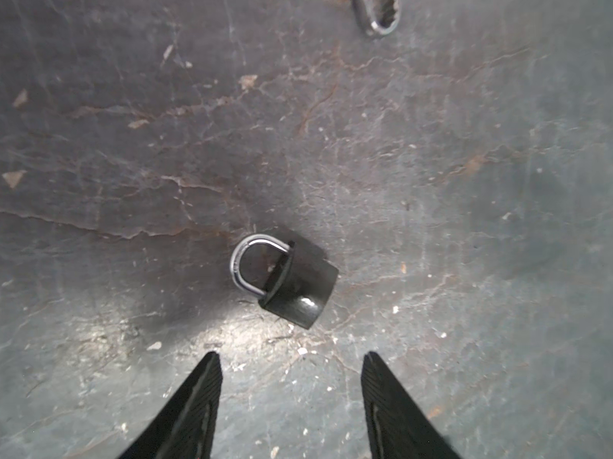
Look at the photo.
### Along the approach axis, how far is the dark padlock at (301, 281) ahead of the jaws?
~3.2 cm

